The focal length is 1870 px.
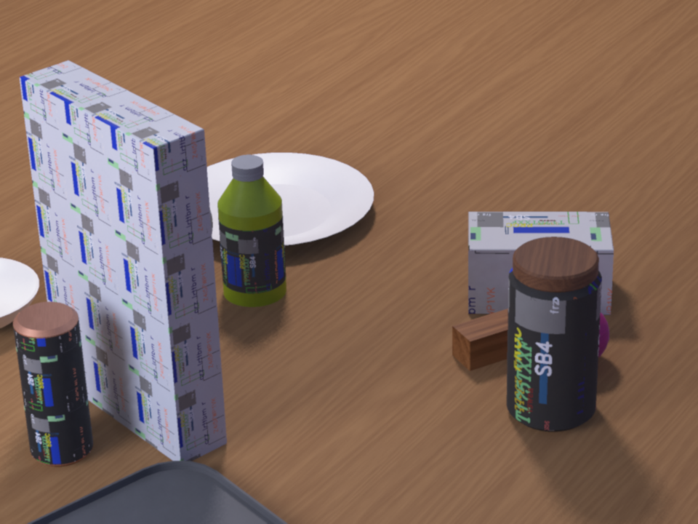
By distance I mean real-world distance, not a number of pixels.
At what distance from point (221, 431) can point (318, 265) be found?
0.32 m

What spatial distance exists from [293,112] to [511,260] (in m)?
0.51

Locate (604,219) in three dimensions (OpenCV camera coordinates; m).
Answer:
(0.242, -0.040, 1.767)

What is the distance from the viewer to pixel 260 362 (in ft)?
5.56

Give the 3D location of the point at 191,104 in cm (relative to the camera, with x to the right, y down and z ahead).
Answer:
(-18.4, -18.4, 218.6)

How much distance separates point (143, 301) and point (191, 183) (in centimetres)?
11.7

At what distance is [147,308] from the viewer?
1506mm

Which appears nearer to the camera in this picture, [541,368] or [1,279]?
[541,368]

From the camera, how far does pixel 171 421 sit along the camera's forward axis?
1.54m

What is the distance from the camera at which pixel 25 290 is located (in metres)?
1.79

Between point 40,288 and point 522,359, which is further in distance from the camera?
point 40,288

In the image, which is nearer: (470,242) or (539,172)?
(470,242)

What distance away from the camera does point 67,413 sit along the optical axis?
1536 millimetres

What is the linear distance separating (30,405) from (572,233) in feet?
1.76

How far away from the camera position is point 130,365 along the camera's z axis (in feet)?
5.13

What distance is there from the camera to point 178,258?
4.825ft

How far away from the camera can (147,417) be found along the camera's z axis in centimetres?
157.3
